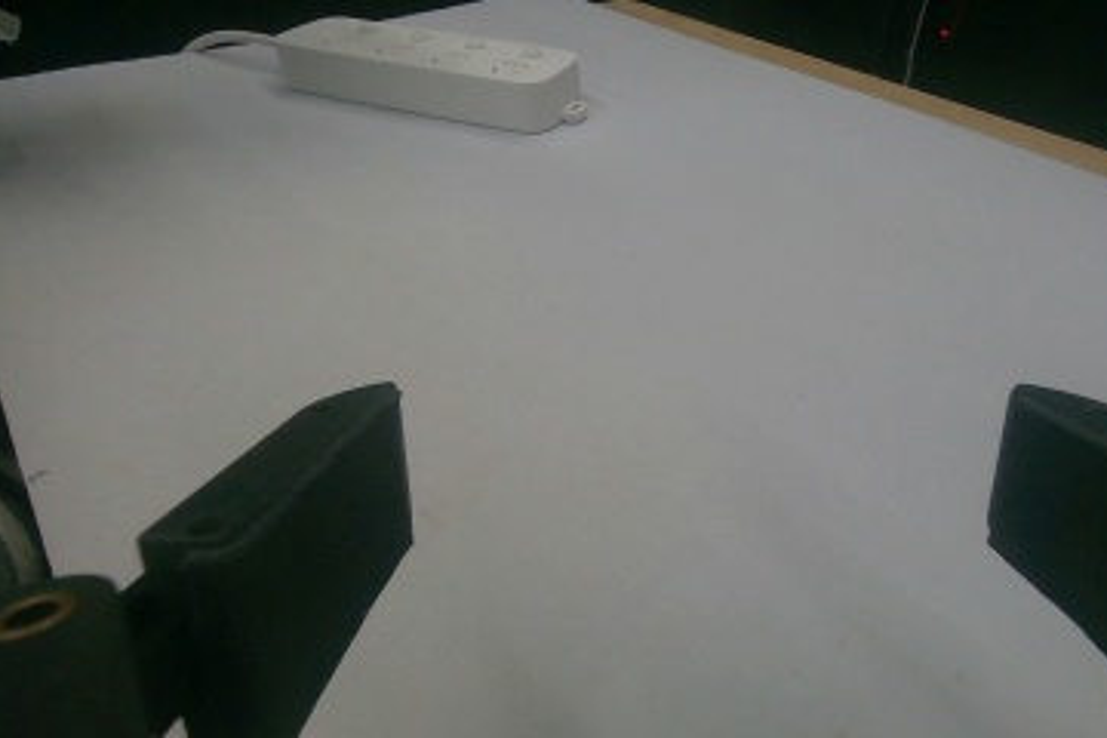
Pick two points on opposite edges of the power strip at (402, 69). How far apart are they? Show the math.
Physical span: about 20.1 cm
Endpoints: (276, 51), (580, 96)
Span in pixels = sqrt((580 - 276)^2 + (96 - 51)^2) = 307 px
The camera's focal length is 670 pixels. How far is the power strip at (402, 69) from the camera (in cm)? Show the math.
Distance = focal length * physical span / span in pixels = 670 * 20.1 / 307 = 43.9 cm
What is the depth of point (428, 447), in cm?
22.0
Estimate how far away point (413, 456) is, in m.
0.217
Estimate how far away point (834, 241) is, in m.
0.327
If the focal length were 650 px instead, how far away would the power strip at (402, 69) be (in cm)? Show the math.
Distance = focal length * physical span / span in pixels = 650 * 20.1 / 307 = 42.6 cm
